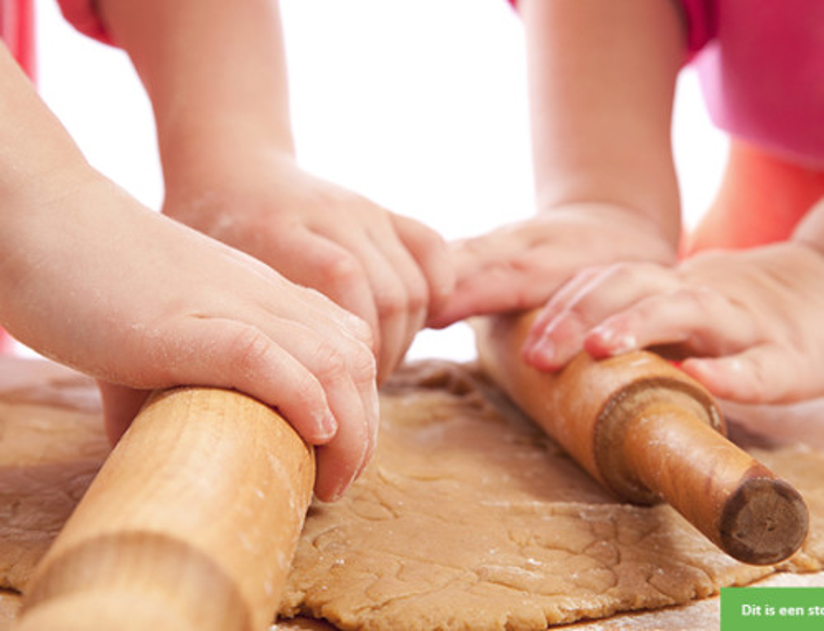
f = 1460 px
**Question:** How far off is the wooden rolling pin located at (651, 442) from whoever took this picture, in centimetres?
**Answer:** Depth: 46.3 centimetres.

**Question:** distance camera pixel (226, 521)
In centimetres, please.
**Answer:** Around 35.0 centimetres.

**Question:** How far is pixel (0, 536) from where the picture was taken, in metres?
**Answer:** Around 0.444 metres.

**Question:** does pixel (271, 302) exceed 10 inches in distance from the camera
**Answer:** yes

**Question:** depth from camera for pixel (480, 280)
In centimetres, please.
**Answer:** Roughly 58.4 centimetres from the viewpoint.

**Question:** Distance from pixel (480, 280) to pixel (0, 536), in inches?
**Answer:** Approximately 8.7 inches.

